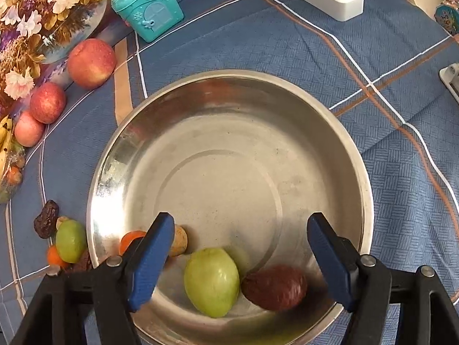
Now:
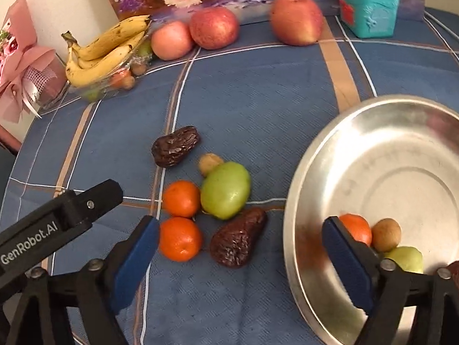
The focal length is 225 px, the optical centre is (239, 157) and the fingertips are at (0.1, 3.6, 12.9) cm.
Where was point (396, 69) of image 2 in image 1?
[175, 56]
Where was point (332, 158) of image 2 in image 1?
[115, 187]
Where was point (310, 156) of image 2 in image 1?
[92, 197]
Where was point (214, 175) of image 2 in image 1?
[58, 235]
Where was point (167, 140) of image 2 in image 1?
[38, 219]
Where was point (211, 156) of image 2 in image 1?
[60, 219]
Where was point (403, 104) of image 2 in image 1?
[158, 101]
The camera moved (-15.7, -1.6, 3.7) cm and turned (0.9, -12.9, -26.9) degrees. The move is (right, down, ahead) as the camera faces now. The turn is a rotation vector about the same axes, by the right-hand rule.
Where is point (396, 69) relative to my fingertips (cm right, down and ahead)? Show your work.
Same point in image 1: (175, 56)
Lens distortion: too large to triangulate
Depth: about 21.3 cm
Right of the camera: about 19.6 cm
Down from the camera: about -11.0 cm
Offset = (right, down, depth) - fingertips = (19.6, -11.0, 21.3) - (0.1, 3.6, 12.9) = (19.5, -14.6, 8.4) cm
If I closed now, would that point be between the fingertips? no
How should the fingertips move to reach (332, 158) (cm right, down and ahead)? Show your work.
Same point in image 1: (115, 187)
Lens distortion: too large to triangulate
Depth: about 18.0 cm
Right of the camera: about 7.9 cm
Down from the camera: about 0.1 cm
Offset = (right, down, depth) - fingertips = (7.9, 0.1, 18.0) - (0.1, 3.6, 12.9) = (7.8, -3.5, 5.1) cm
If I closed now, would that point be between the fingertips? no
